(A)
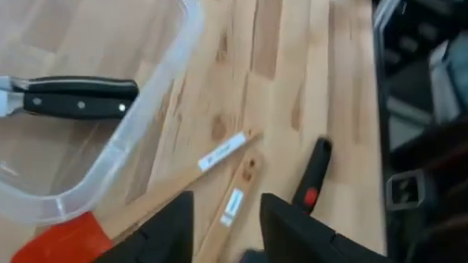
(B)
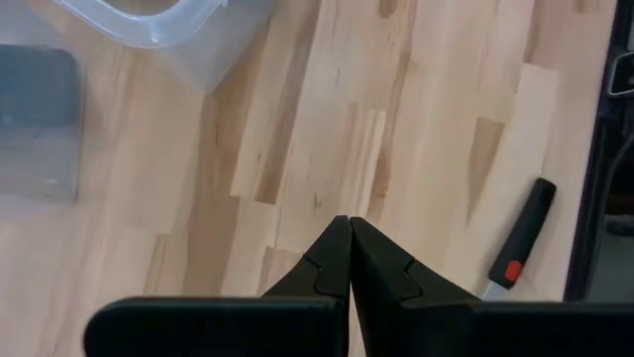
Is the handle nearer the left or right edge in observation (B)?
right

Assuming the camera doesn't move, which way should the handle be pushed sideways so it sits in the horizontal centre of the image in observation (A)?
right

